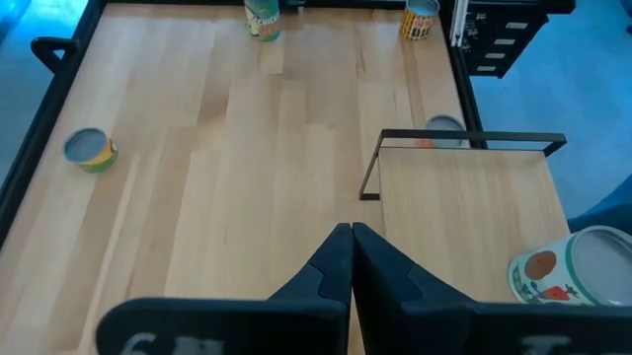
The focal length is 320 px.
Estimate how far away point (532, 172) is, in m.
0.361
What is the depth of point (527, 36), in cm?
72.9
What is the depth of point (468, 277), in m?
0.308
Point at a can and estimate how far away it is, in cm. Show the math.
Location: (91, 152)
Opposite edges: (73, 133), (107, 167)
Size in the image = √((107 − 73)² + (167 − 133)²) = 48 px
True size ≈ 7.5 cm
Depth = focal length × true size ÷ size in the image = 320 × 7.5 ÷ 48 = 50.0 cm
